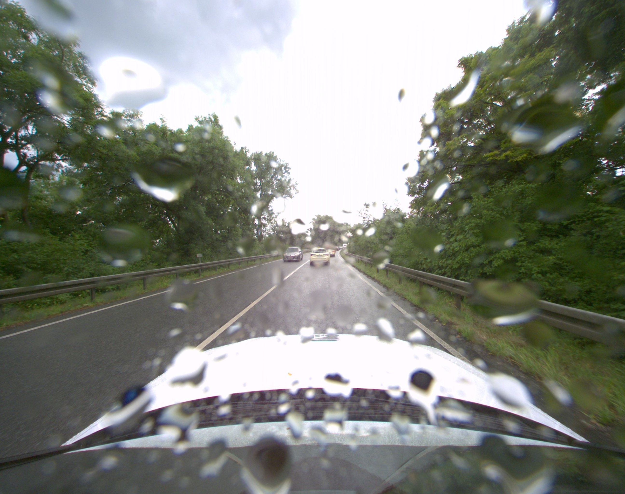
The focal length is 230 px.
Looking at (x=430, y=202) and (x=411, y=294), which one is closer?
(x=411, y=294)

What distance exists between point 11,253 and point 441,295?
13594mm

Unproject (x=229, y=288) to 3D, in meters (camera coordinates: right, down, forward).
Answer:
(-3.40, 1.64, 9.14)

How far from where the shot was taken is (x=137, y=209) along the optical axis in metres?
13.0

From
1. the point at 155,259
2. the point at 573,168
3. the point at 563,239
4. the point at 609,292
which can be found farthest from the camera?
the point at 155,259

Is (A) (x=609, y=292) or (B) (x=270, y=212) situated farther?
(B) (x=270, y=212)

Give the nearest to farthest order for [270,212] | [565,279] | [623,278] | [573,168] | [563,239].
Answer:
[623,278] → [565,279] → [563,239] → [573,168] → [270,212]

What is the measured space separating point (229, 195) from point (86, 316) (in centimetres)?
1732

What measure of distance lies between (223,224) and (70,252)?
1587cm

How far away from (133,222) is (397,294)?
553 inches

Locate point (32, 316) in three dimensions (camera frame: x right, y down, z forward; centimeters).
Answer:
(-670, 164, 551)

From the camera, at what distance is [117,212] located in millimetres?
12298

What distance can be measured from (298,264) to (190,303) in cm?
1540

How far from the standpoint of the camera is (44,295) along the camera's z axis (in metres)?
5.67

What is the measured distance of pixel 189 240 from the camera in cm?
1779

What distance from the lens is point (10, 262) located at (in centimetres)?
669

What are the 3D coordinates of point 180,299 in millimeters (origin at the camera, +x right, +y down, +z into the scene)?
(-4241, 1658, 7293)

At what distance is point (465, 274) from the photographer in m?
6.97

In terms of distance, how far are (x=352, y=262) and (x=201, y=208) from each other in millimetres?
12202

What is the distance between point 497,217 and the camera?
6762mm

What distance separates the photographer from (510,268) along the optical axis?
6067 mm

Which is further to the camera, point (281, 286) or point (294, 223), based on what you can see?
point (294, 223)

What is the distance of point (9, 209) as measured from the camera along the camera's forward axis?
744cm
